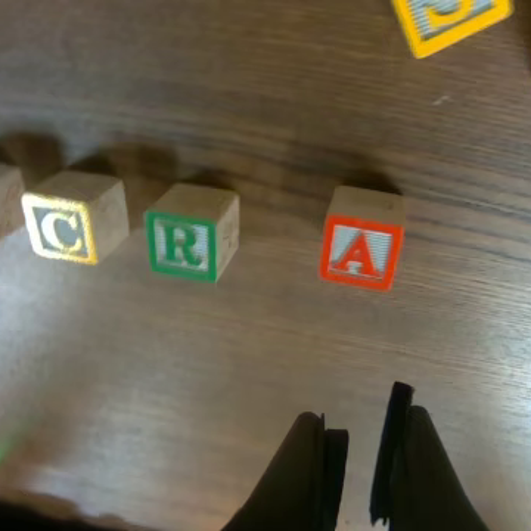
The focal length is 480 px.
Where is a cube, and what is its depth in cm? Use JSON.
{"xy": [192, 220], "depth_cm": 19.2}
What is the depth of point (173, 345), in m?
0.27
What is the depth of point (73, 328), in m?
0.28
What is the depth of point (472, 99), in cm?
18.3
